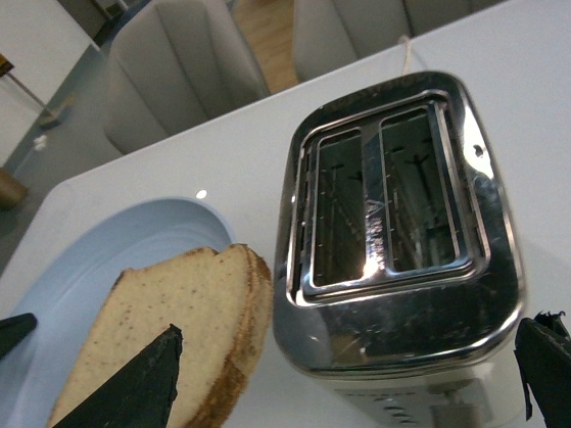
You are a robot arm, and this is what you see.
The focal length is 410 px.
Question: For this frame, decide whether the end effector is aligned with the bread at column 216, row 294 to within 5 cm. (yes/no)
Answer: no

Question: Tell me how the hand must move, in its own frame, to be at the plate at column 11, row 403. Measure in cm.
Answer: 19.1 cm left; 15.0 cm down; 9.4 cm forward

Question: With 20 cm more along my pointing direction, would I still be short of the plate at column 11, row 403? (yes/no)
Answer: no

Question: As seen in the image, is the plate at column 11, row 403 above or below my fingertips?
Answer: below

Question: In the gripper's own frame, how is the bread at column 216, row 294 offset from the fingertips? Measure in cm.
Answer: 4.6 cm left; 4.6 cm down; 7.4 cm forward

